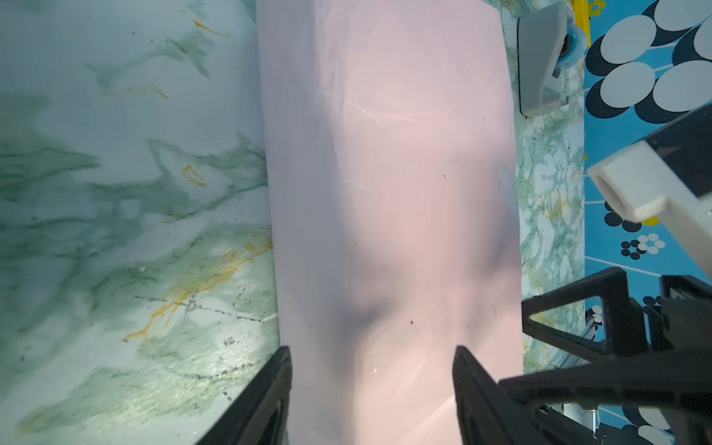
Estimate how far from the lens point [631, 161] is. Give it in centimeters. Tell me briefly.
Point [631, 161] sits 11.8 cm from the camera.
between point [74, 331] and point [508, 422] which is further from camera
Tell me briefly.
Depth comparison of point [74, 331] and point [508, 422]: the farther is point [74, 331].
How far does point [255, 221] sit from point [74, 331]? Give it in centimeters. Tell me briefly.
The direct distance between point [74, 331] and point [255, 221] works out to 8.4 cm.
Give me the depth of point [592, 70]. Give it in centimeters. Tell me briefly.
In camera coordinates, point [592, 70] has a depth of 53.4 cm.
